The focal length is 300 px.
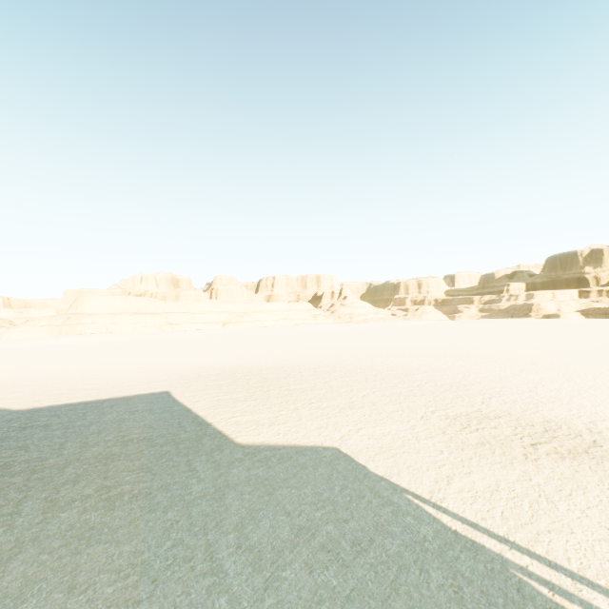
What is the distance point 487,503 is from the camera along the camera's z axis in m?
6.55

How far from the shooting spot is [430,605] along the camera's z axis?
171 inches

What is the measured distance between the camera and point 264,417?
1249 cm

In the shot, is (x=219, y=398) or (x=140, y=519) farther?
(x=219, y=398)

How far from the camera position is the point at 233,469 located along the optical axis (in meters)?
8.34

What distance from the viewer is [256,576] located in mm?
4922

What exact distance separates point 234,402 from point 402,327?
2464 inches

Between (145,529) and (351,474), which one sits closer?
(145,529)

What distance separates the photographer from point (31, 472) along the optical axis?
28.0 feet

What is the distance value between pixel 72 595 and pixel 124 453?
209 inches

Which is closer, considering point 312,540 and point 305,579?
point 305,579

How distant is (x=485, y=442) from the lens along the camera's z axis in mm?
9555

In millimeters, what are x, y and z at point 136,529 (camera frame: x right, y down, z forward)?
(-3361, 4504, 6094)

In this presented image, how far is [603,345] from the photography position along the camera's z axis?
30.4m

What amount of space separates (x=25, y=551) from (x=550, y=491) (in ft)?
35.5

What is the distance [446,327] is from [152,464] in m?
67.7

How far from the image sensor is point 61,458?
936 cm

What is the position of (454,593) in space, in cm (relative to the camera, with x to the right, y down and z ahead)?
(222, 428, 452)

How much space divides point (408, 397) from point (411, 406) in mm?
1501

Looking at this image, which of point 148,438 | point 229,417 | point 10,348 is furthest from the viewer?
point 10,348

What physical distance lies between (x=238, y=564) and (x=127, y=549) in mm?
2154

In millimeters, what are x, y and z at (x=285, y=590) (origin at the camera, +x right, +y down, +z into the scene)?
(-283, 4365, 4648)

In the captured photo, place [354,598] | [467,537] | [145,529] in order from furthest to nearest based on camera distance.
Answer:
[145,529] → [467,537] → [354,598]
